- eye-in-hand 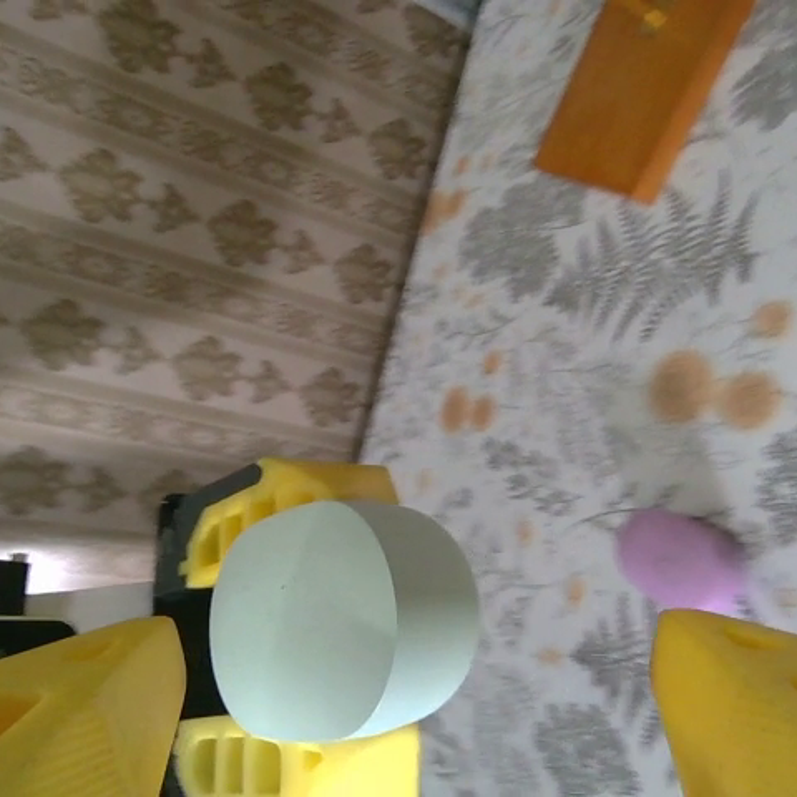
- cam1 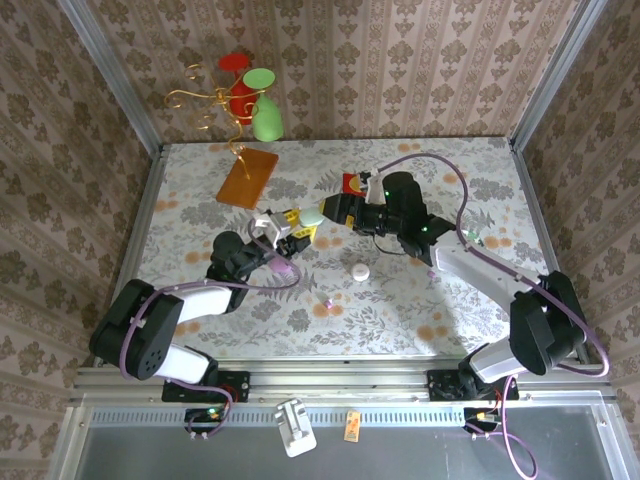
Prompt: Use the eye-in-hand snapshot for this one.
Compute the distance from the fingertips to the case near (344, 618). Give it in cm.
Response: 1.6

